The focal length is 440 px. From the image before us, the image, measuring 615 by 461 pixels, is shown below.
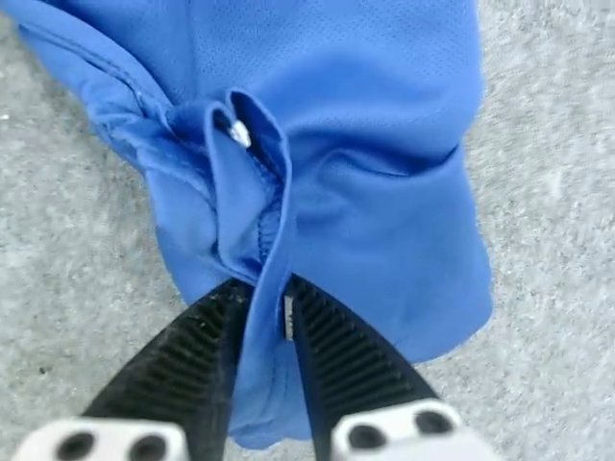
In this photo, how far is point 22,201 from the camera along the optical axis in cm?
15.0

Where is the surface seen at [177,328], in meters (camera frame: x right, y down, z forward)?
(-0.029, 0.024, 0.103)

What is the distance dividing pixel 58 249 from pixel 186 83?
0.255 ft

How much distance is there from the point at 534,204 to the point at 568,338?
0.091m

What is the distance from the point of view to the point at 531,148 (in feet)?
0.625

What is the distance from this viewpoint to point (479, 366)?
0.232 meters

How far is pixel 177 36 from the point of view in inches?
5.22

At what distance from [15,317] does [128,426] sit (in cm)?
11.8

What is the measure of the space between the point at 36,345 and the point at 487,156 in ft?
0.649

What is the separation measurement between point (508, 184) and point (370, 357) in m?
0.133

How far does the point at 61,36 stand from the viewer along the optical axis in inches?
4.91

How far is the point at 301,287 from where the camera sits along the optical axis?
126 mm

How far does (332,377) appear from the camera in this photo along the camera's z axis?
0.307ft

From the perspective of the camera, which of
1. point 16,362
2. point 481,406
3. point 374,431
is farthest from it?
point 481,406

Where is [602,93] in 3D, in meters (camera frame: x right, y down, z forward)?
(0.131, -0.057, 0.190)

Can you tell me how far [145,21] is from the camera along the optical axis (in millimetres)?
130

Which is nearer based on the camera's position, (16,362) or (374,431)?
(374,431)

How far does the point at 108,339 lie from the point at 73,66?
4.11 inches

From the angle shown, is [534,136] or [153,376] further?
[534,136]

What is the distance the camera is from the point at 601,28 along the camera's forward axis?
0.178m

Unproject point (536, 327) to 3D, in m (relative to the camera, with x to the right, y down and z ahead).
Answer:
(0.124, 0.054, 0.231)

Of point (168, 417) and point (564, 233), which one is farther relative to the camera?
point (564, 233)

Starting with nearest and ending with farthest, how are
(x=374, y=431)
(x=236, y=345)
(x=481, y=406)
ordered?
(x=374, y=431)
(x=236, y=345)
(x=481, y=406)
